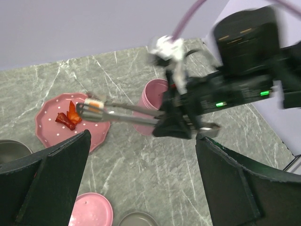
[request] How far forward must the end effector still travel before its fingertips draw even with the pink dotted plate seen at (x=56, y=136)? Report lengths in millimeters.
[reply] 183
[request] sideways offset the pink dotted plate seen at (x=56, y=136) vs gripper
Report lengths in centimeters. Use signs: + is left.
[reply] +24.8
